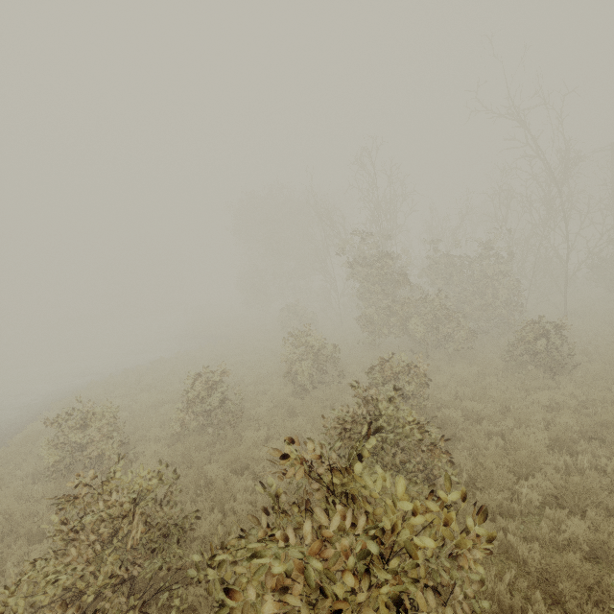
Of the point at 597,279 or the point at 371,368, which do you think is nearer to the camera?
the point at 371,368

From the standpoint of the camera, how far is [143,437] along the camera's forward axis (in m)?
9.41

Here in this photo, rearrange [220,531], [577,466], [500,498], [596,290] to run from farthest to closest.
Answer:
[596,290] > [577,466] > [500,498] > [220,531]

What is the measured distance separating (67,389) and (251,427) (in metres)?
14.3

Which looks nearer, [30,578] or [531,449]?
[30,578]

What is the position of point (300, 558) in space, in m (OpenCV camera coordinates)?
(-0.04, 1.72, 2.10)

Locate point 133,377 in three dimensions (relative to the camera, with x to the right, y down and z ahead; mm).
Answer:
(-9175, 3736, 16266)

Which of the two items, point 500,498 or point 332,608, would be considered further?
point 500,498

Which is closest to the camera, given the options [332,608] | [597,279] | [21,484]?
[332,608]

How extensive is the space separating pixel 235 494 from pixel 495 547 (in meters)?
4.90

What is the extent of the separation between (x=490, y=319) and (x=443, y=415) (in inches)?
386

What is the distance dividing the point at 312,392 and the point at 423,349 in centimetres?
576

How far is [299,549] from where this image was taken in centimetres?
215

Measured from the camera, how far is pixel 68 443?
7340mm

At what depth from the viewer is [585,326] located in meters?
15.5

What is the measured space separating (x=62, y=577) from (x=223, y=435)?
596 centimetres

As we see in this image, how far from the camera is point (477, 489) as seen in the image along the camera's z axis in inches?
249

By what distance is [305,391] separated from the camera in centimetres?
1241

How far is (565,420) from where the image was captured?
301 inches

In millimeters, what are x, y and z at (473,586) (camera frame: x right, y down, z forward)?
(1813, 3046, 3344)
